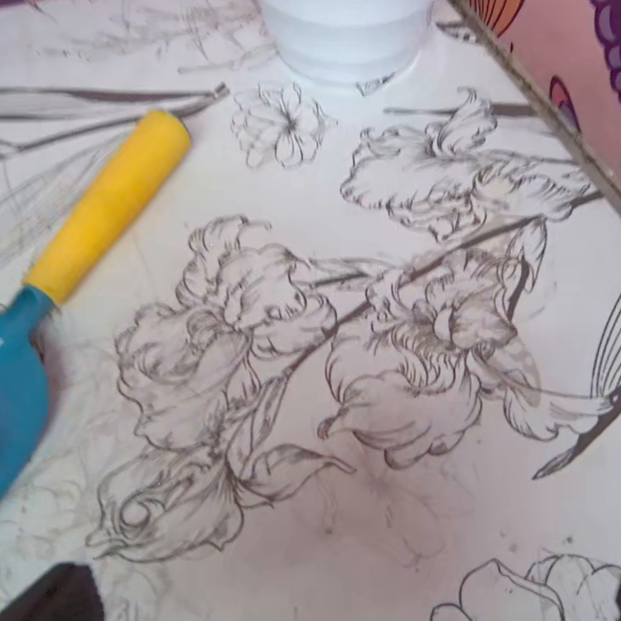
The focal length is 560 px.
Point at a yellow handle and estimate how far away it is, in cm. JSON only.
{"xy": [140, 166], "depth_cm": 25.9}
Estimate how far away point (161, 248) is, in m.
0.258
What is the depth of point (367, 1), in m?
0.270
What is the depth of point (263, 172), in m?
0.286
